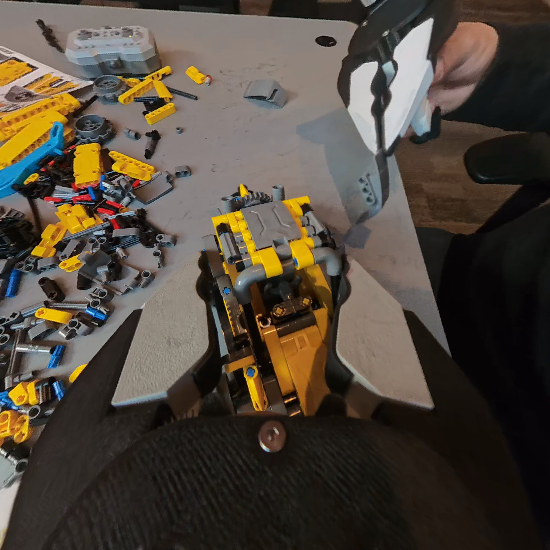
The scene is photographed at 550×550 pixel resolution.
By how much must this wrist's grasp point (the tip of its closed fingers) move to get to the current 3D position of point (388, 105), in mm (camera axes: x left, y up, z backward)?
(-85, 111, -19)

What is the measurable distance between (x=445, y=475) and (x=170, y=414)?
64mm

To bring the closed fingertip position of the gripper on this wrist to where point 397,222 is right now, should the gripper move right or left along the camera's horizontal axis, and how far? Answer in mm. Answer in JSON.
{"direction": "right", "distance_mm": 124}

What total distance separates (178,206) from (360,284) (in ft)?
0.658

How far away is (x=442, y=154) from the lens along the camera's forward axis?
1288mm

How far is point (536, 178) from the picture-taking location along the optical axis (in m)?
0.326

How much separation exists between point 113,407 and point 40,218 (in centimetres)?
25.7

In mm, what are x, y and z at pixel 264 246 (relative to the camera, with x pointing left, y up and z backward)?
(5, 14, -112)

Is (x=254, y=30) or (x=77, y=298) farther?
(x=254, y=30)

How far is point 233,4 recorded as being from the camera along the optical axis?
0.424m

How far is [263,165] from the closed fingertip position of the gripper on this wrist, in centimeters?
15.2

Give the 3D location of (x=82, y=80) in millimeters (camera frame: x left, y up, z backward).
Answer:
(254, 257, -305)

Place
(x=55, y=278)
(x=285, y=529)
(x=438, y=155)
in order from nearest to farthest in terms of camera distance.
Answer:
(x=285, y=529) → (x=55, y=278) → (x=438, y=155)

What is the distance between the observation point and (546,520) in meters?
0.204

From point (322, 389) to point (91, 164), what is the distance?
0.300m

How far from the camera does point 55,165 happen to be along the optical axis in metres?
0.237

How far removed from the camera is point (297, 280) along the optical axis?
132 millimetres

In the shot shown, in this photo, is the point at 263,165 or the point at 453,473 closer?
the point at 453,473

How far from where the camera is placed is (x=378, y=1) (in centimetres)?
20.6

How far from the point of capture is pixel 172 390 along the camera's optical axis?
62 millimetres

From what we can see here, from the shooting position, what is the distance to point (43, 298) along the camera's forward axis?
0.614 feet

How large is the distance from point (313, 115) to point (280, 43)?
183 millimetres

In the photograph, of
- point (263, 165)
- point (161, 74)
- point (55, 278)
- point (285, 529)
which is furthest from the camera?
point (161, 74)

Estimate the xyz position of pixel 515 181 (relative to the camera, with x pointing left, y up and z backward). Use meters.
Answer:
(-0.344, 0.134, -0.331)

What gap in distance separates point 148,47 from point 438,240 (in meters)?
0.479

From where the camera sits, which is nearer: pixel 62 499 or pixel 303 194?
pixel 62 499

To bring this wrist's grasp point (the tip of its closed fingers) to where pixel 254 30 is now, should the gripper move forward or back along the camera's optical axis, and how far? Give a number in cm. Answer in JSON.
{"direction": "forward", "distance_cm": 23.0}
